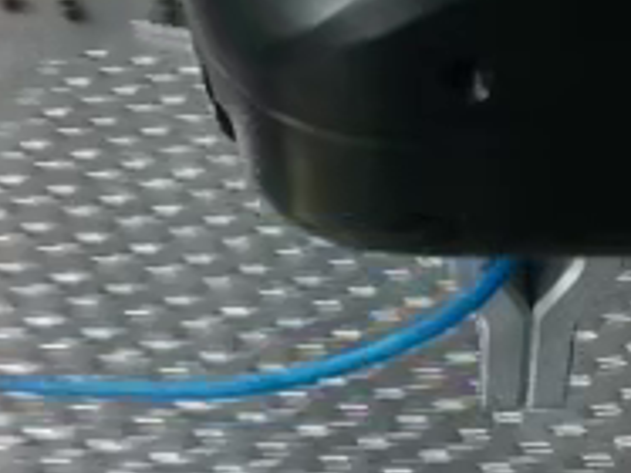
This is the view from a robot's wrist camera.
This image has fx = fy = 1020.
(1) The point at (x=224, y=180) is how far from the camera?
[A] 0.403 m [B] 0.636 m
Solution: [A] 0.403 m
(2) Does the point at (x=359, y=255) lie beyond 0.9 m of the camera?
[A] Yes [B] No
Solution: [B] No
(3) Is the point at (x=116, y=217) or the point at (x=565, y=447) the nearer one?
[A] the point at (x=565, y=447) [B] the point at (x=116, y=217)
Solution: [A] the point at (x=565, y=447)
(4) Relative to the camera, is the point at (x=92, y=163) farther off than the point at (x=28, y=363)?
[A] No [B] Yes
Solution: [B] Yes
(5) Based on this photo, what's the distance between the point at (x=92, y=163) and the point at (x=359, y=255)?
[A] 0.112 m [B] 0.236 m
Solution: [A] 0.112 m
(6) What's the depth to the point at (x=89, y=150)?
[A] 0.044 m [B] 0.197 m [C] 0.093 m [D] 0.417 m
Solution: [D] 0.417 m
